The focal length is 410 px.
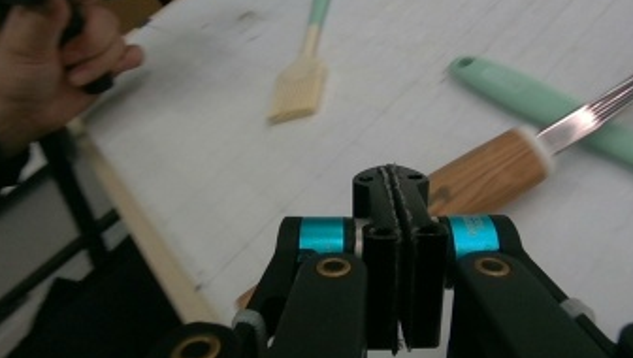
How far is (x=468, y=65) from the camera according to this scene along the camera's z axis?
200mm

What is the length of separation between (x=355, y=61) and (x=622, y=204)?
16.8 cm

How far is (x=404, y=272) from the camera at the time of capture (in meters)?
0.08

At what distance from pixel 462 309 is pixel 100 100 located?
0.41 m

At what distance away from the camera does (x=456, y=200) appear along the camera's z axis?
0.468 ft

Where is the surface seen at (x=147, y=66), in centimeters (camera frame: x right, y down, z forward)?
(-16.1, -10.8, 40.6)

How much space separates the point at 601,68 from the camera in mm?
165

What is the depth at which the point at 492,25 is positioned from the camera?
0.712 feet

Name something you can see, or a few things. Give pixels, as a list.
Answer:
- wire whisk [490,174]

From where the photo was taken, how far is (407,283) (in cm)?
7.5

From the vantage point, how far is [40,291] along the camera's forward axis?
55.20 inches

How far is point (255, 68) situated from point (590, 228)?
0.794 ft

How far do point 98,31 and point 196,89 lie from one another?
8.7 centimetres

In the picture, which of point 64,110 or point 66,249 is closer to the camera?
point 64,110

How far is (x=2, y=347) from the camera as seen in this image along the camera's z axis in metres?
1.28

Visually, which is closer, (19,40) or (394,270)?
(394,270)

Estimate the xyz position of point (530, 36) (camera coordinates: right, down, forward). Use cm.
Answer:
(10.7, -7.1, 19.8)

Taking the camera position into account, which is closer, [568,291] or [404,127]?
[568,291]
